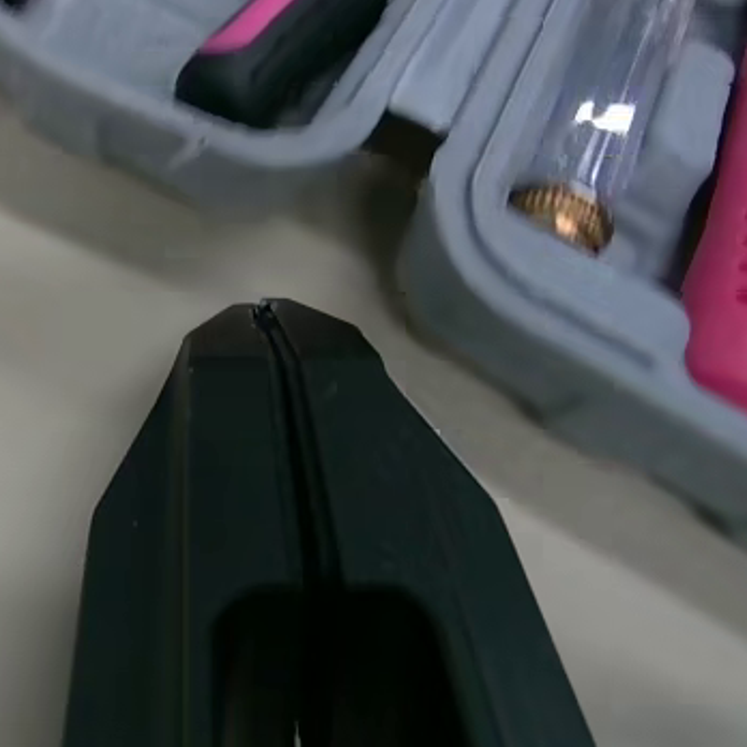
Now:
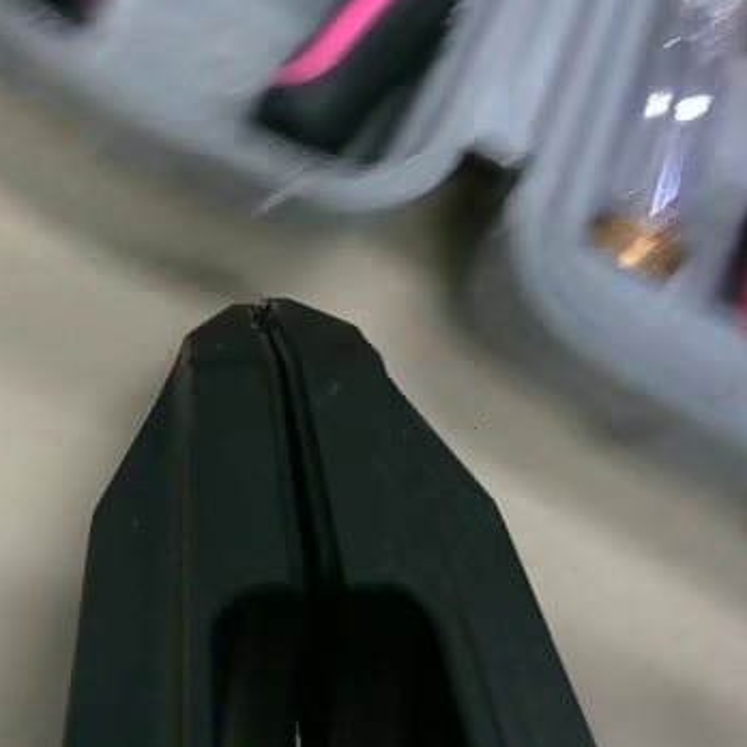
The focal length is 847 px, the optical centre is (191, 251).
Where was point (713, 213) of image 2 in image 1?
[652, 186]
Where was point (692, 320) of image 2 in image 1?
[623, 289]
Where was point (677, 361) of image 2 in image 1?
[605, 329]
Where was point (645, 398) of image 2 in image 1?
[569, 364]
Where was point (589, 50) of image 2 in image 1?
[528, 27]
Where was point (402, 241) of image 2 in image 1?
[339, 214]
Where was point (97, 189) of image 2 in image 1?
[35, 159]
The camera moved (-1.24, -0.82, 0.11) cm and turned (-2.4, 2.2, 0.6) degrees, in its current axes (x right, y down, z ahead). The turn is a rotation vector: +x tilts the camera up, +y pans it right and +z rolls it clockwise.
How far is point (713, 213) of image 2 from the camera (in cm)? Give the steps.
Same point in image 1: (652, 186)
Lens distortion: too large to triangulate
Estimated depth ≈ 11.0 cm
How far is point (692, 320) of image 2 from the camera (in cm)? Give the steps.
Same point in image 1: (623, 289)
Lens distortion: too large to triangulate
Estimated depth ≈ 9.6 cm
